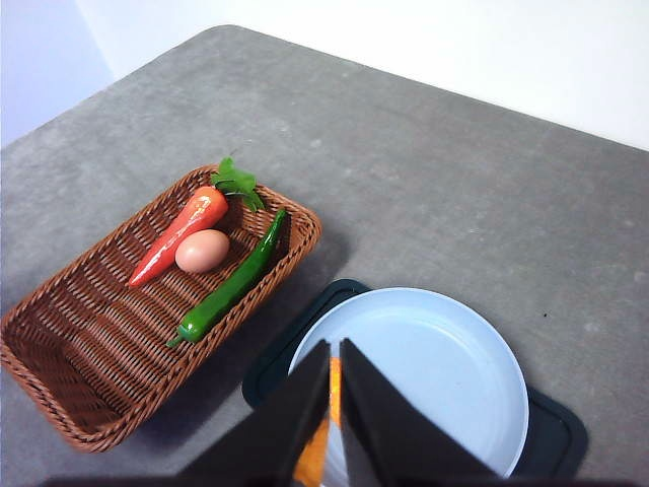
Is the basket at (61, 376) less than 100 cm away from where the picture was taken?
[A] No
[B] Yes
[B]

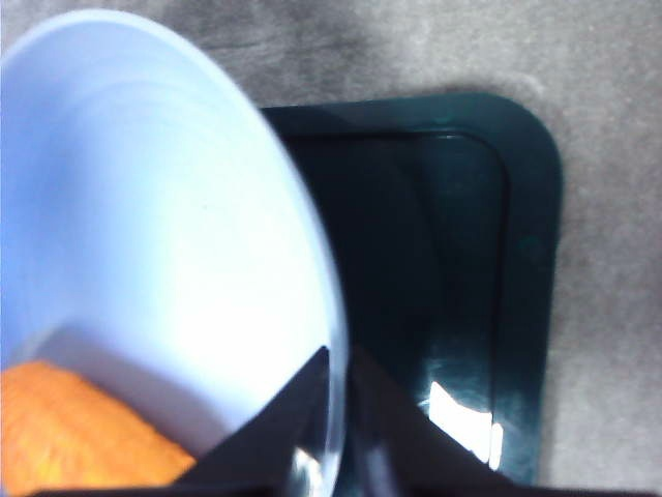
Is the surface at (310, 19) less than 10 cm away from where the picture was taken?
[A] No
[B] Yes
[A]

